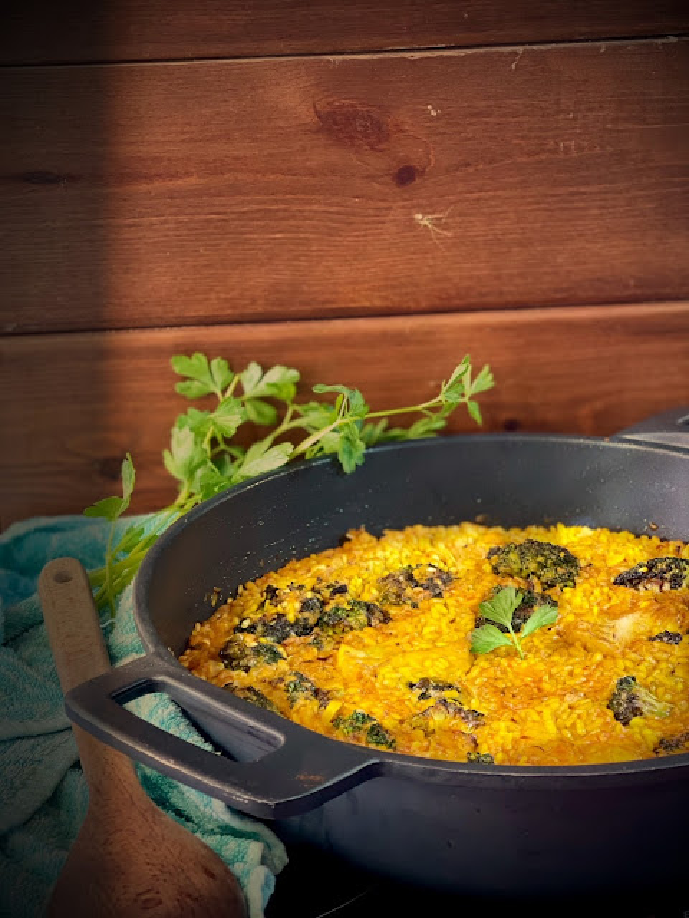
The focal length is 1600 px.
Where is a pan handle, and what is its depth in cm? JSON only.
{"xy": [211, 772], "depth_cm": 56.1}
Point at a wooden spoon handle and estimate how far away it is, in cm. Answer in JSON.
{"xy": [82, 664], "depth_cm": 69.0}
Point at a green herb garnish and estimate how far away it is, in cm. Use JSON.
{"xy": [282, 445], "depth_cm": 78.7}
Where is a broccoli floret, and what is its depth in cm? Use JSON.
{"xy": [536, 562], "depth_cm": 75.7}
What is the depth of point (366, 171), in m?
0.842
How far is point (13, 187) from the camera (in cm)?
82.3
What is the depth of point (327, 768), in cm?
56.2
